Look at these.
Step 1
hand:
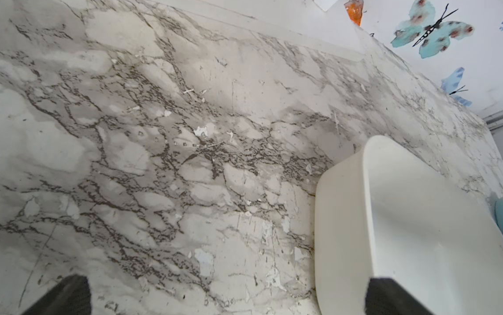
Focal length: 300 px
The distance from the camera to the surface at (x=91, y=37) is 20 centimetres.
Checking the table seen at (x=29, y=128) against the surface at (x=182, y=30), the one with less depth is the table seen at (x=29, y=128).
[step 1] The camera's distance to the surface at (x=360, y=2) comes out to 50 centimetres.
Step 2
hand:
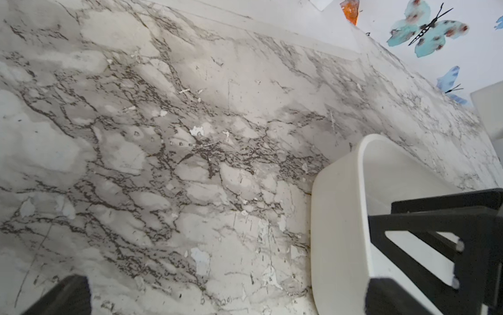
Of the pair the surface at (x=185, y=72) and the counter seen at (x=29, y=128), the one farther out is the surface at (x=185, y=72).
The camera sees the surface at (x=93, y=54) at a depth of 20 centimetres.
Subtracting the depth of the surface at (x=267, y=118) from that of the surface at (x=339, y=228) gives -6 centimetres.
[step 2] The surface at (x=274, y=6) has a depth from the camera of 34 centimetres.
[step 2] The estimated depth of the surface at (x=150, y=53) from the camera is 23 centimetres.
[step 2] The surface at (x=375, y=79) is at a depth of 47 centimetres.
